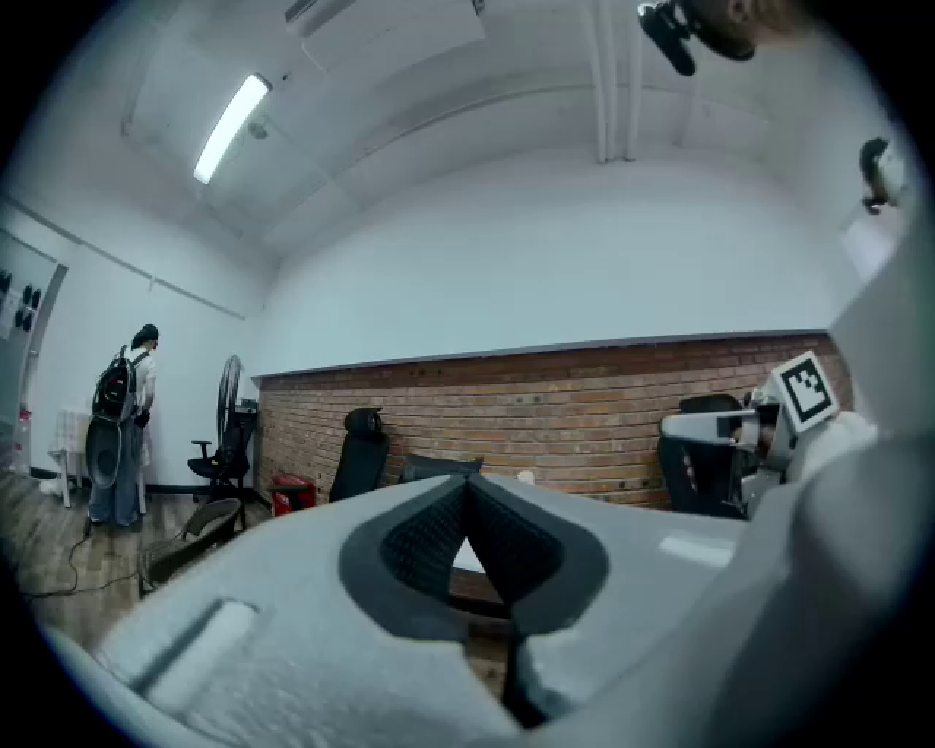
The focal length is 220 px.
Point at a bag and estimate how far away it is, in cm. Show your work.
Position in the image: (437, 469)
Edge pixels: (402, 469), (482, 460)
Size in pixels = sqrt((482 - 402)^2 + (469 - 460)^2) = 81 px
Actual size ≈ 30.6 cm
Distance from the camera = focal length * actual size / size in pixels = 220 * 30.6 / 81 = 83.1 cm
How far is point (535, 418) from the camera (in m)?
1.006
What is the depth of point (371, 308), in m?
1.341
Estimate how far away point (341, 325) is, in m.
1.430
